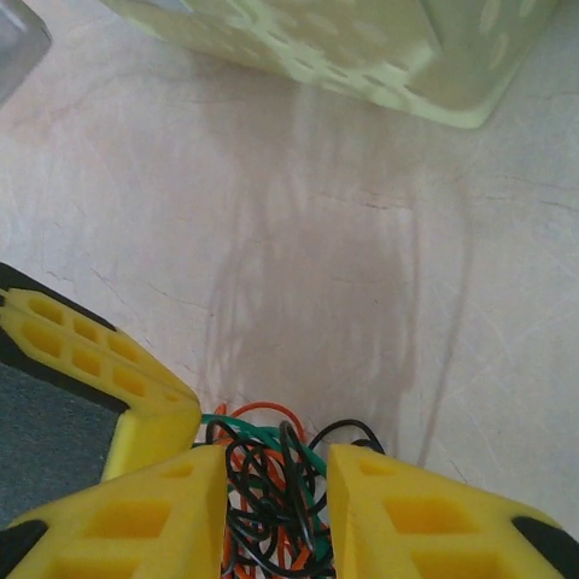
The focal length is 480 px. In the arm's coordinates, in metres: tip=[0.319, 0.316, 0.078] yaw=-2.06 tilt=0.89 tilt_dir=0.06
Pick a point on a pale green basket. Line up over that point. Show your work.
Pale green basket: at (370, 48)
Spot straight below the gripper: (387, 451)
Error right in the picture ≈ 0.022 m (measured in the arm's xy plane; from this camera angle, the point appears left of the landing spot)
Error up in the picture ≈ 0.097 m
Picture right, in the arm's axes = (cos(yaw), sin(yaw)) = (cos(-2.06), sin(-2.06)) = (-0.470, -0.883)
Picture up, in the arm's axes = (-sin(yaw), cos(yaw)) = (0.883, -0.470)
Move = error right × picture right + error up × picture up = 0.022 × (-0.470, -0.883) + 0.097 × (0.883, -0.470) = (0.075, -0.065) m
Goal = tip + move = (0.319, 0.316) + (0.075, -0.065) = (0.394, 0.251) m
Distance to move = √(0.075² + (-0.065)²) = 0.099 m
Lined up before moving (within 0.02 m)? 0.099 ≥ 0.02, so no
